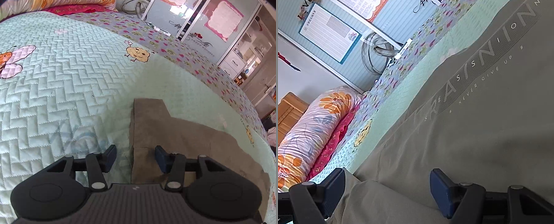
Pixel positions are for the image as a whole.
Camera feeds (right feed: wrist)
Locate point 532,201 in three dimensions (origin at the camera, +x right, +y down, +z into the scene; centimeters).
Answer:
(4.6, 3.4, 7.6)

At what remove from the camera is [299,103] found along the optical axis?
164.2 centimetres

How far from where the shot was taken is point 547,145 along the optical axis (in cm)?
9.3

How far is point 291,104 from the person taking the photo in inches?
62.64

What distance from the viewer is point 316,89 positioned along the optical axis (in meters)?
2.114

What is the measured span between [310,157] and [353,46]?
5.025 feet

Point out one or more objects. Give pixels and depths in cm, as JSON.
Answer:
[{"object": "floral bolster", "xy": [308, 142], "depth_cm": 101.2}, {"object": "shirt", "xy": [527, 108], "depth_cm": 11.8}]

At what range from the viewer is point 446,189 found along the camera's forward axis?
0.100 metres

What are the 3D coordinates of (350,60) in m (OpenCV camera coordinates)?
(-0.687, -0.547, 2.318)

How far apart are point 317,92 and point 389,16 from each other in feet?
3.325

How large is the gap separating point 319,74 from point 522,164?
8.029 feet

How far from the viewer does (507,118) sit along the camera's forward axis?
5.07 inches

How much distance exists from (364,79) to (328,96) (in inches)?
45.44

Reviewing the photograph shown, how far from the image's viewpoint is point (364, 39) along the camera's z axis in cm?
217.7

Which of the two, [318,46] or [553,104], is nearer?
[553,104]

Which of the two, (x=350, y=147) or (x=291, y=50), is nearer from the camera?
(x=350, y=147)

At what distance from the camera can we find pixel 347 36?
2.170 meters

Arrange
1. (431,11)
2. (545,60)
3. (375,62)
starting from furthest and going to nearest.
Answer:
1. (375,62)
2. (431,11)
3. (545,60)
